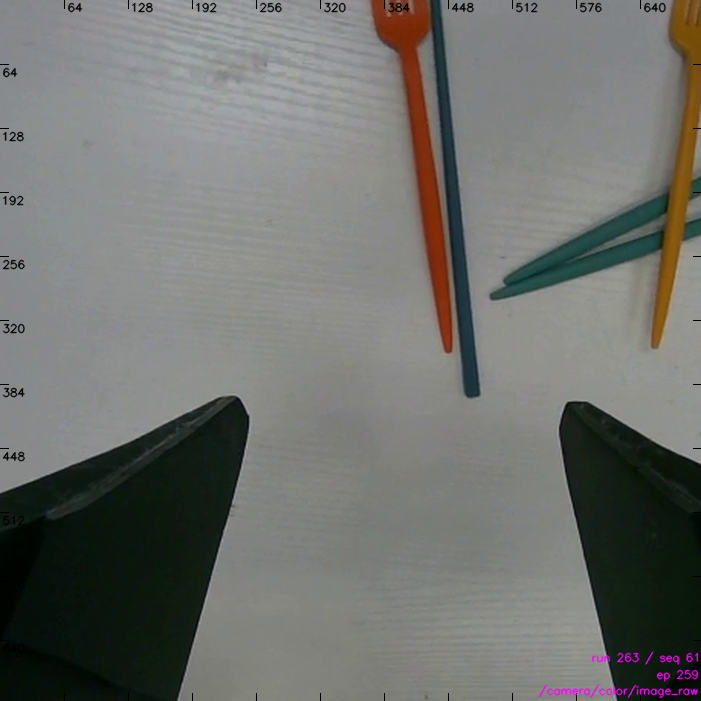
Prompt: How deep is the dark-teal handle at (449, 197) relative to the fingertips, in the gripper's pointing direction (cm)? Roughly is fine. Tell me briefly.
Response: Looks like 13 centimetres.

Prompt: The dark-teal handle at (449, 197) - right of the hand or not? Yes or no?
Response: Yes

